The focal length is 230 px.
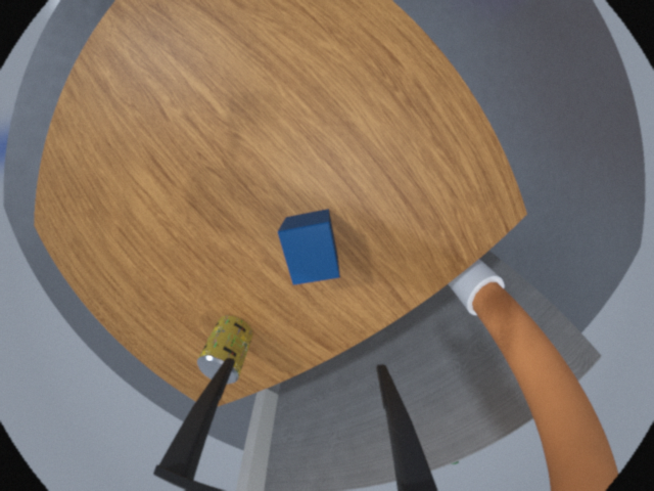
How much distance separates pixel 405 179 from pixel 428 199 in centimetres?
4.8

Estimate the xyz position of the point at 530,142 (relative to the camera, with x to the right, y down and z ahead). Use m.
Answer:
(1.417, -0.714, 1.042)

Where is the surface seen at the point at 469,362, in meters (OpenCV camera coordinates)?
(0.367, 0.301, 0.461)

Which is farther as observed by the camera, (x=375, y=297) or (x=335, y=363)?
(x=335, y=363)

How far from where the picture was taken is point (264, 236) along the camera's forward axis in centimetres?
33.0

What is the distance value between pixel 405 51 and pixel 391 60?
27 mm

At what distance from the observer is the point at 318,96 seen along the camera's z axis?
253 millimetres

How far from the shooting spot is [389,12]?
7.69 inches

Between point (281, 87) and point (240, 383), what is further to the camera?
point (240, 383)

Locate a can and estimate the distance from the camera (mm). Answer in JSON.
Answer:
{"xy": [226, 345], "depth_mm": 323}

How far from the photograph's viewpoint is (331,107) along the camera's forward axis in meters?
0.259

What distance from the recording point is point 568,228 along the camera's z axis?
1281 mm

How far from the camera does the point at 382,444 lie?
434 mm

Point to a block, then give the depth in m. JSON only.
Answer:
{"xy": [310, 247], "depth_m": 0.267}

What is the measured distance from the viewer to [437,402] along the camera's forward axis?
17.27 inches

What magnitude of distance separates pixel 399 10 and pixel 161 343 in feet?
2.674

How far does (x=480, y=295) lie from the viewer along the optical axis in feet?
1.109

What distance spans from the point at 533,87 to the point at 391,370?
197.6 centimetres

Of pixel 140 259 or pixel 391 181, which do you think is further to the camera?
pixel 140 259
